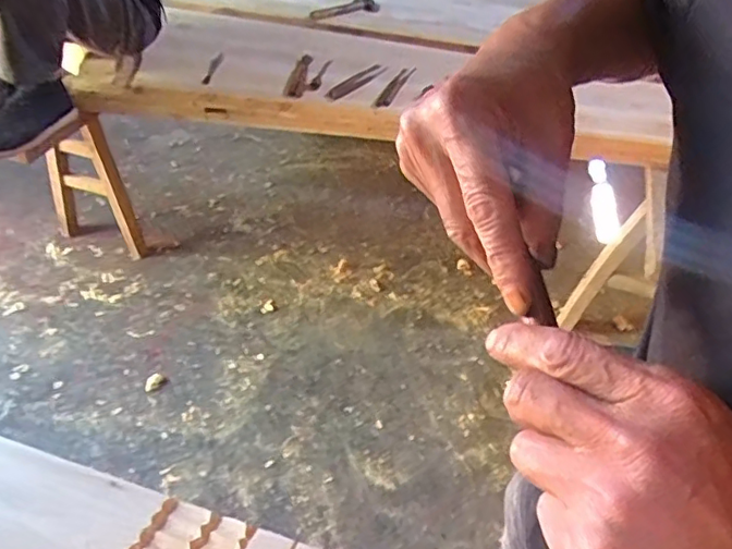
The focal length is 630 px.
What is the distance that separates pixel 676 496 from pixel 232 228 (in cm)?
218.5

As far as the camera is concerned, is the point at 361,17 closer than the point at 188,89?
No

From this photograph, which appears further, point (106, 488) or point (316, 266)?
point (316, 266)

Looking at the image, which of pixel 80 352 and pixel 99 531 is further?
pixel 80 352

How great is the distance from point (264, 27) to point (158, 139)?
88.4 centimetres

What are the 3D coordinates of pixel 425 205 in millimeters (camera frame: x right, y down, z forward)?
(230, -267, 2425)

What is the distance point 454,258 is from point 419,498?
95.5 centimetres

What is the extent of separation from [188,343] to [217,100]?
0.680m

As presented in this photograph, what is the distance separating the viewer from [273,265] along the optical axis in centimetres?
215.3

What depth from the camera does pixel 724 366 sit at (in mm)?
260

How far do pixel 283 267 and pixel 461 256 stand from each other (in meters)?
0.624

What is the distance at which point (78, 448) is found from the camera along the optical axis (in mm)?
1568

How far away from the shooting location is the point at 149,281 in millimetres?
2026

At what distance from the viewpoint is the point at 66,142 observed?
1.876m

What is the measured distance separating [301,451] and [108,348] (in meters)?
0.654

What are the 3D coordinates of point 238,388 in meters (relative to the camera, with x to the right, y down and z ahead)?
(-0.343, 0.307, 1.727)

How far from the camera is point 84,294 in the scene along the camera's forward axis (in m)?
1.998

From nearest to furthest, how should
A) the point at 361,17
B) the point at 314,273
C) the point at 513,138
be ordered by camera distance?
the point at 513,138
the point at 314,273
the point at 361,17

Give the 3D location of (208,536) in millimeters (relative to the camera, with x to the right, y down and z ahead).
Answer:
(-71, 119, 291)

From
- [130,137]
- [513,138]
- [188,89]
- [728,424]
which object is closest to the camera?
[728,424]

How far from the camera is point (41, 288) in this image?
6.681 feet

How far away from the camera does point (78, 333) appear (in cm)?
186.6

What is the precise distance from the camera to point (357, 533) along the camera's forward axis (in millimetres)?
1431
